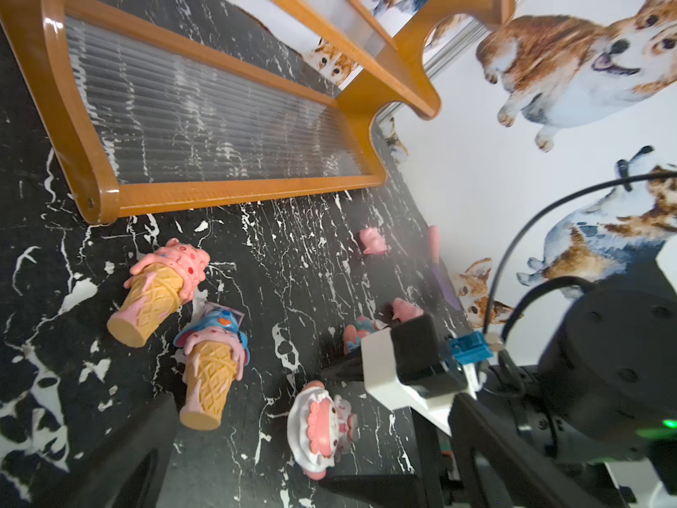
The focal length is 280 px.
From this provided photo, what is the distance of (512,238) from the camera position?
0.70 m

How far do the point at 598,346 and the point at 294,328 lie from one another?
0.691 ft

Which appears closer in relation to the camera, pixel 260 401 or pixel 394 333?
pixel 394 333

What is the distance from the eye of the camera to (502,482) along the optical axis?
0.269ft

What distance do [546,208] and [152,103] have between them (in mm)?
742

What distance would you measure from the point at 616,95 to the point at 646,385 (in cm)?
72.2

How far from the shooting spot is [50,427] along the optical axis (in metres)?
0.13

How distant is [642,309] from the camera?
14.1 centimetres

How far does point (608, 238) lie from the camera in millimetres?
610

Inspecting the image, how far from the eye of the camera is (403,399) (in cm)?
15.5

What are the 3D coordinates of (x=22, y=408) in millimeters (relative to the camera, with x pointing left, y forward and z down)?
(149, 122, 68)

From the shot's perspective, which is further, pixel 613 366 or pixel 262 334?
pixel 262 334

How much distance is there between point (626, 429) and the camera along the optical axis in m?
0.14

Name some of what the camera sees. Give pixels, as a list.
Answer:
- pink-and-blue figurine (358,335)

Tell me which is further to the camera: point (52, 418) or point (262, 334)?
point (262, 334)

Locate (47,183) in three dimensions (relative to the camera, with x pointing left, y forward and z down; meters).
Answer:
(0.183, 0.161, -0.042)

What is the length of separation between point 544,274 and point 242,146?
26.63 inches

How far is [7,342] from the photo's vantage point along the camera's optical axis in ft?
0.41
